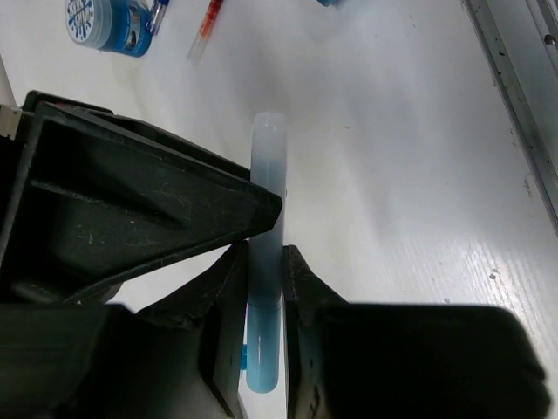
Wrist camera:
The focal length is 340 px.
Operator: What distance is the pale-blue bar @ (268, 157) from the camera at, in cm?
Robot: 12.9 cm
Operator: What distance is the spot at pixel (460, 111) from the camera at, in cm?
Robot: 24.6 cm
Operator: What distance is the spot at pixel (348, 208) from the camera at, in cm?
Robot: 30.5 cm
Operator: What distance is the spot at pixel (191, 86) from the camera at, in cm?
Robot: 38.7 cm
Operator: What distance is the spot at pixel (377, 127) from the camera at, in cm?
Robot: 28.0 cm
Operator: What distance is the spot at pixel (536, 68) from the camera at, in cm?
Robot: 21.9 cm
